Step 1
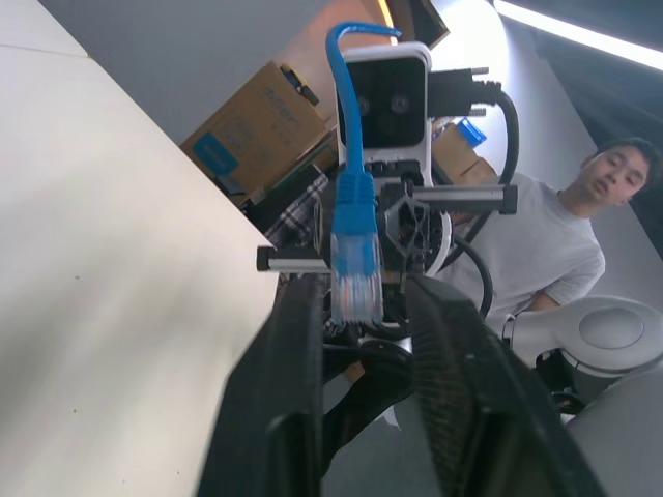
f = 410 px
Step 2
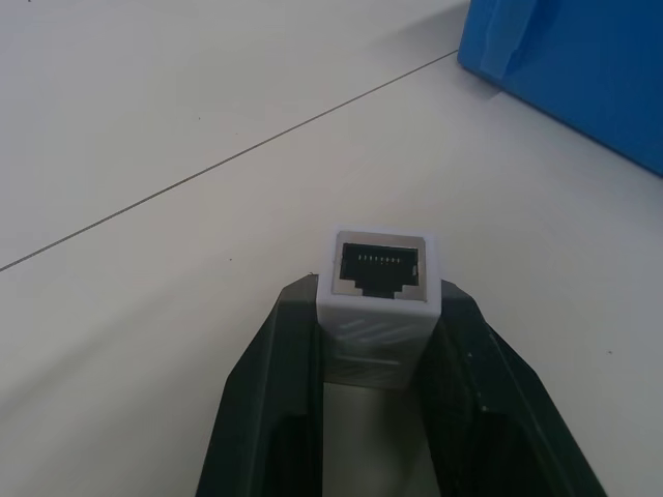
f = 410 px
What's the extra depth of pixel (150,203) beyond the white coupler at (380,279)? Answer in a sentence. The camera's distance to pixel (150,203) is greater than its distance to the white coupler at (380,279) by 0.065 meters.
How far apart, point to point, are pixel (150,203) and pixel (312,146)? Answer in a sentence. Pixel (150,203) and pixel (312,146) sit about 0.062 meters from each other.
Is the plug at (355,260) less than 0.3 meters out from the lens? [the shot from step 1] yes
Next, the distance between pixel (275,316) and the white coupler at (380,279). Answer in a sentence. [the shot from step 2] The 3D distance between pixel (275,316) and the white coupler at (380,279) comes to 0.020 meters.
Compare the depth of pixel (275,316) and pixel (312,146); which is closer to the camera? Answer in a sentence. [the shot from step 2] Of pixel (275,316) and pixel (312,146), the shallower in depth is pixel (275,316).
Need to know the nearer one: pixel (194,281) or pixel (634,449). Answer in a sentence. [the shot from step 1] Checking pixel (194,281) against pixel (634,449), the one with less depth is pixel (634,449).
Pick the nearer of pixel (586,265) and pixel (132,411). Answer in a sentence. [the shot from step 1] Checking pixel (586,265) against pixel (132,411), the one with less depth is pixel (132,411).
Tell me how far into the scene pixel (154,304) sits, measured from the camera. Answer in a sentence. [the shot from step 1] In camera coordinates, pixel (154,304) has a depth of 0.330 meters.
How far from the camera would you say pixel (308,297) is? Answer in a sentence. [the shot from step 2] Pixel (308,297) appears at a camera distance of 0.077 meters.
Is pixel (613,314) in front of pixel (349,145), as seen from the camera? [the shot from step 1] no
